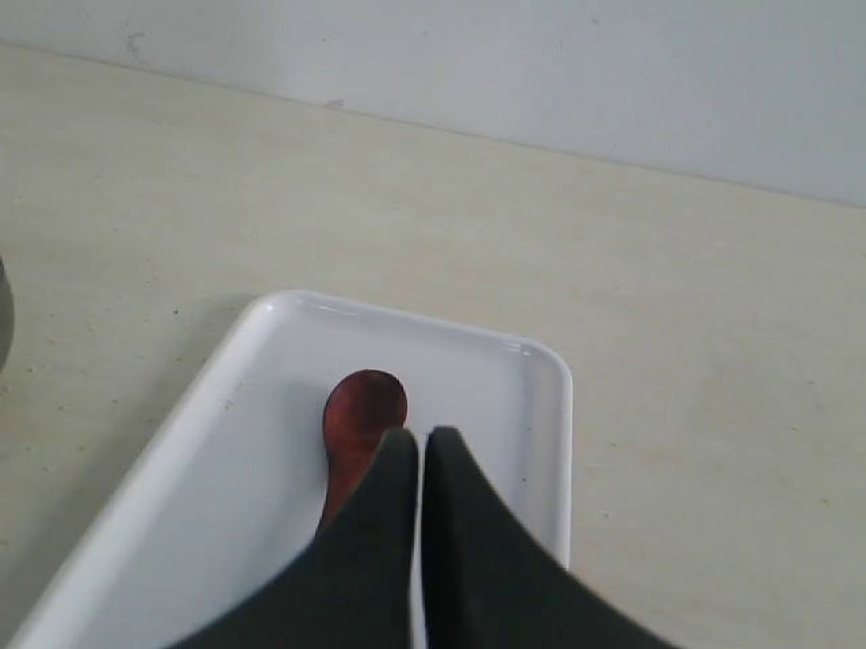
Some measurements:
The tray @ 269,448 lies roughly 9.5 in from the fingertips.
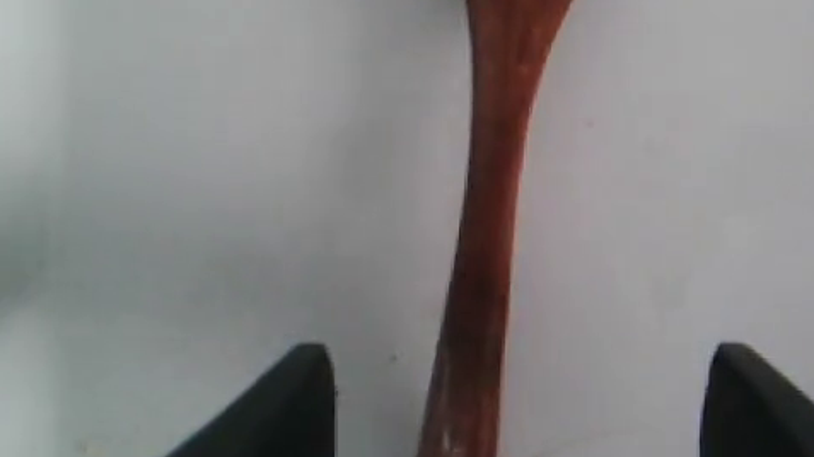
The wooden spoon @ 495,210 lies roughly 1.3 in from the fingertips.
